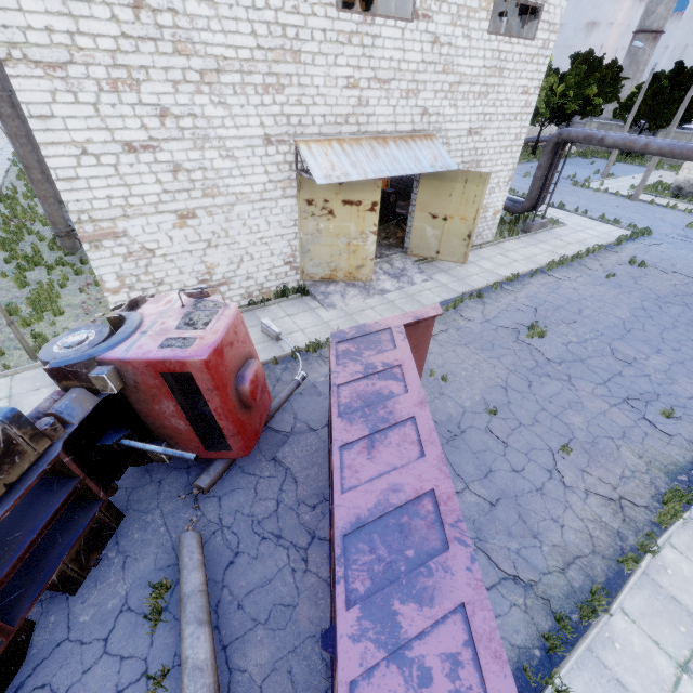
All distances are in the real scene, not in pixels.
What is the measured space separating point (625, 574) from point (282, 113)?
45.2ft

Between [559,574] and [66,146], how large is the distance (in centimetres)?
1393

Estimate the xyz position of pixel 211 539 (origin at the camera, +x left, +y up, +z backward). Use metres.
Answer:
(2.56, -3.67, -6.57)

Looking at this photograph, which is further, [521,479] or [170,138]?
[170,138]

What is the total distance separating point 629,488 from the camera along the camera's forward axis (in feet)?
25.6

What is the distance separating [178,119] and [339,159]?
466cm

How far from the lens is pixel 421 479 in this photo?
14.1ft

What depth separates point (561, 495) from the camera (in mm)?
7598

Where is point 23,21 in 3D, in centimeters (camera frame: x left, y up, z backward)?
(644, 649, -691)

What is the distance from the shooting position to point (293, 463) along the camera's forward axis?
782 cm

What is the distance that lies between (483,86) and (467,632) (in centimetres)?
1721

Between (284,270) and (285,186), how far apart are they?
117 inches

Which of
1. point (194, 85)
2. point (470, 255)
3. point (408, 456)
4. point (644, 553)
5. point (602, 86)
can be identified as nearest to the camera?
point (408, 456)

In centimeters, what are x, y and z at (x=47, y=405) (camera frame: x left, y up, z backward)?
(506, -100, -585)

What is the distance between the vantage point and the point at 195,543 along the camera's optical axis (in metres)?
6.18

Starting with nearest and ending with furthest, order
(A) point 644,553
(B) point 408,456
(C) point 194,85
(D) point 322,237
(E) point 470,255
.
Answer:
1. (B) point 408,456
2. (A) point 644,553
3. (C) point 194,85
4. (D) point 322,237
5. (E) point 470,255

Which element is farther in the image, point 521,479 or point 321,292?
point 321,292

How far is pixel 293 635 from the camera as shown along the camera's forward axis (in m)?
5.51

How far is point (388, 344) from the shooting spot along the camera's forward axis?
6453 millimetres

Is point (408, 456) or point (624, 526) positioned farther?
point (624, 526)

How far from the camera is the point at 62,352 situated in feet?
21.2

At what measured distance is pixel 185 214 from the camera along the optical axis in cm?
1038

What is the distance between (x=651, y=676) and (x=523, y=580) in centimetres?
196
